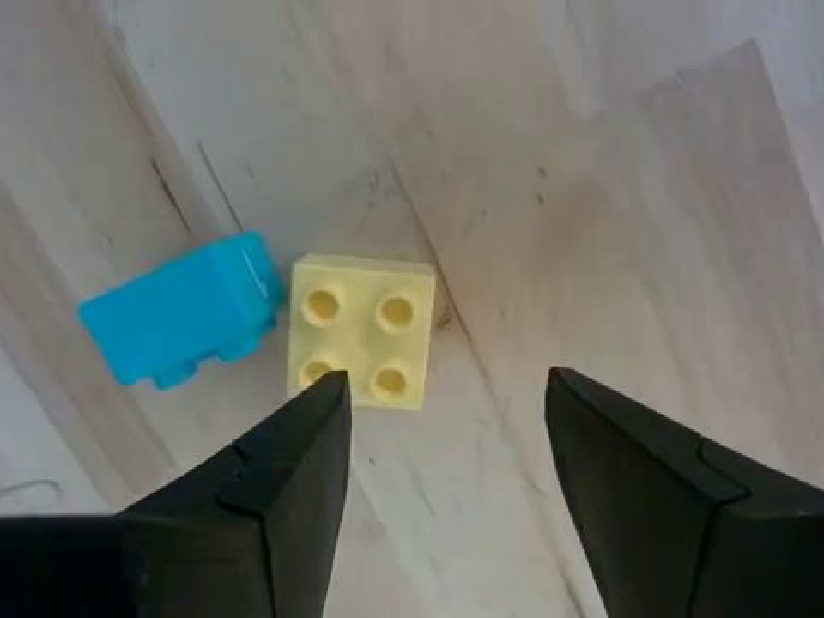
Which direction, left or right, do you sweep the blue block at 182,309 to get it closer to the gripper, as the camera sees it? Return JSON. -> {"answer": "right"}
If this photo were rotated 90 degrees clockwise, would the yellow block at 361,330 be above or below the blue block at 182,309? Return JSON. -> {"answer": "below"}
